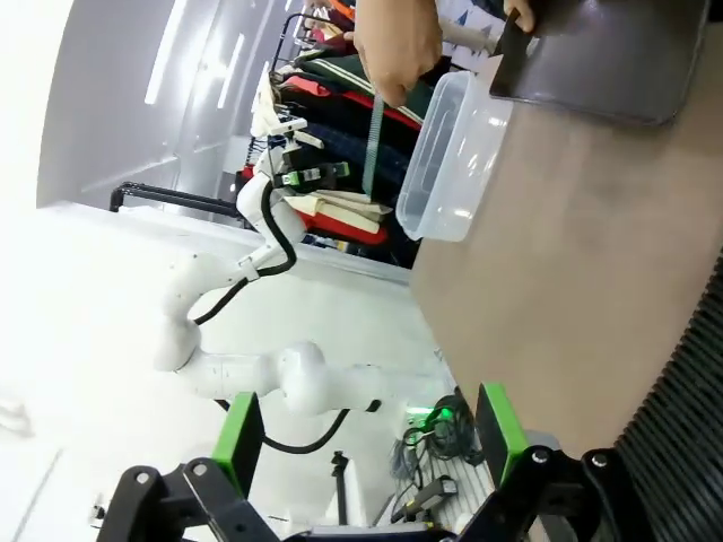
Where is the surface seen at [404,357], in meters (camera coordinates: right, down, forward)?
(0.226, 0.419, 2.148)

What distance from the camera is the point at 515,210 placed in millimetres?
601

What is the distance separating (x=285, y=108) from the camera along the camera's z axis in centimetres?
180.5

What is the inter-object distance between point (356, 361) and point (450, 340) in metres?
1.452

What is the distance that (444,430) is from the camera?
868 millimetres

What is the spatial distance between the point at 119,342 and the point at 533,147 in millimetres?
2262

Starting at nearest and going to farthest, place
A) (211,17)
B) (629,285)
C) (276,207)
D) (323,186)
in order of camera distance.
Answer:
(629,285) → (323,186) → (276,207) → (211,17)

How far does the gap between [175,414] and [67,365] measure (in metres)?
0.796

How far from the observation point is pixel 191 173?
4.626 meters

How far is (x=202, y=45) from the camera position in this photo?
11.227ft

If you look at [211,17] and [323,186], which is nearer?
[323,186]

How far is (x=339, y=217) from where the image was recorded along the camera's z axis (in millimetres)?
2043

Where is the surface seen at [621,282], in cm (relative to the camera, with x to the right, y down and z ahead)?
(26.4, 0.4, 35.8)

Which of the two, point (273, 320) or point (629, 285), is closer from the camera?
point (629, 285)

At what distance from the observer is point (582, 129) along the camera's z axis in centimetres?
46.3

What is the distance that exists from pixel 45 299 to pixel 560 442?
8.490 feet

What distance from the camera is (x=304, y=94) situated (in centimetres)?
175.6

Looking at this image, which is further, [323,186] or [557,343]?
[323,186]

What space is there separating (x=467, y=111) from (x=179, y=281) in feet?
2.251

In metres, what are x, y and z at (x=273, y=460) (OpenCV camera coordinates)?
(-0.557, 1.135, 2.344)

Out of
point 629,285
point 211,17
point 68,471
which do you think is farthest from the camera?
point 211,17

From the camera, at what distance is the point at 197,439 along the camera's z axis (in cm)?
227.9

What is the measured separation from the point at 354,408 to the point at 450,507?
12.94 inches
